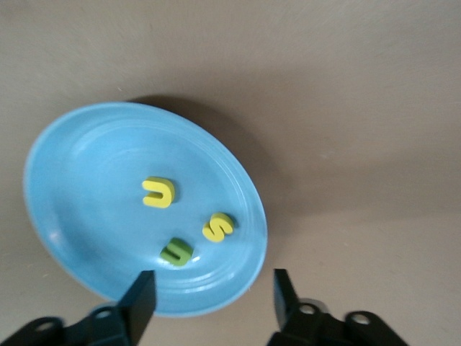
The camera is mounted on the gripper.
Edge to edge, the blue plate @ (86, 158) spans 194 mm.
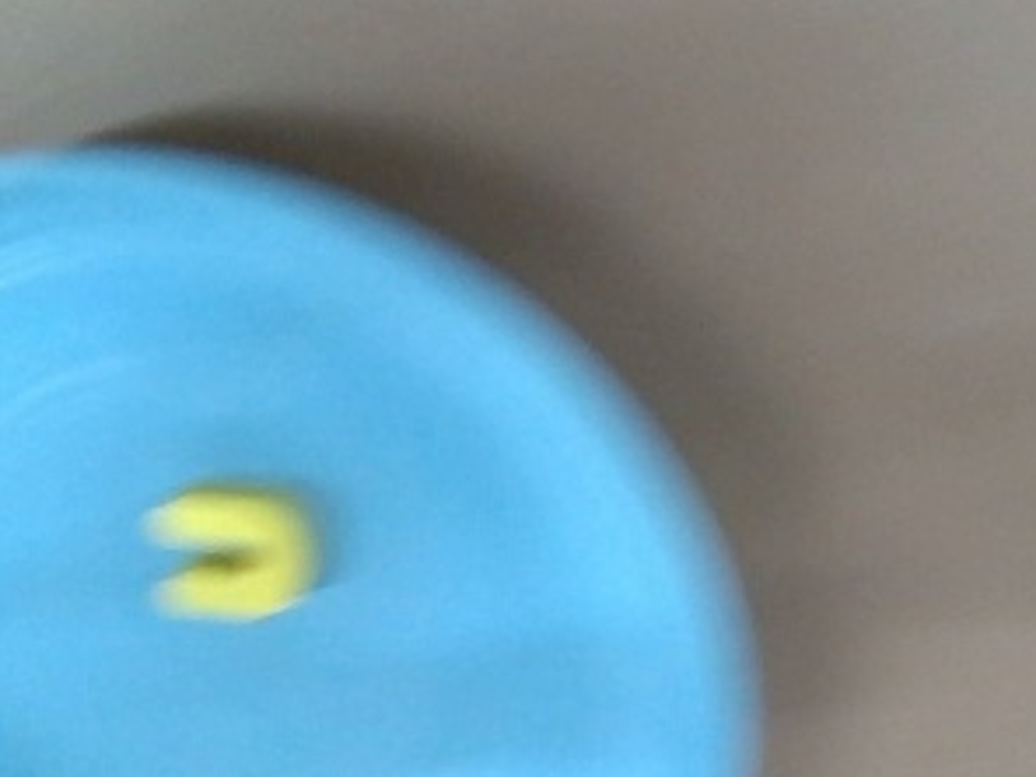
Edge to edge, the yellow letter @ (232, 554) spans 27 mm.
